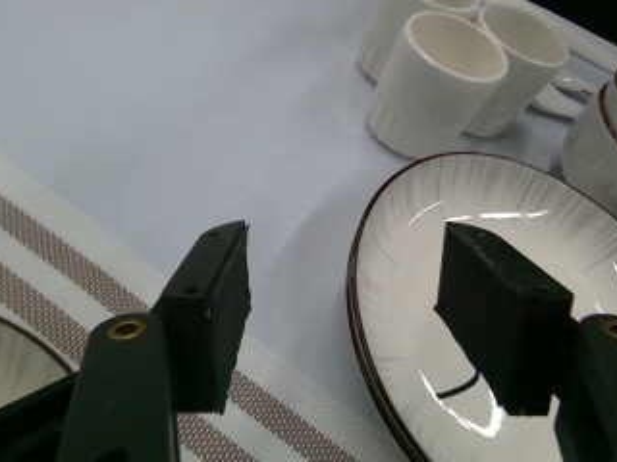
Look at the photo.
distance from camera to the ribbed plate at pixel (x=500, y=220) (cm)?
The camera is separated from the ribbed plate at pixel (x=500, y=220) by 23.5 cm.
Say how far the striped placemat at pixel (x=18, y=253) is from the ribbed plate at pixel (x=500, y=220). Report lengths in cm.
Measured in 3D, the distance from the striped placemat at pixel (x=18, y=253) to the ribbed plate at pixel (x=500, y=220) is 24.0 cm.
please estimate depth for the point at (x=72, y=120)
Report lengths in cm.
The distance from the camera to the point at (x=72, y=120) is 22.2 cm.
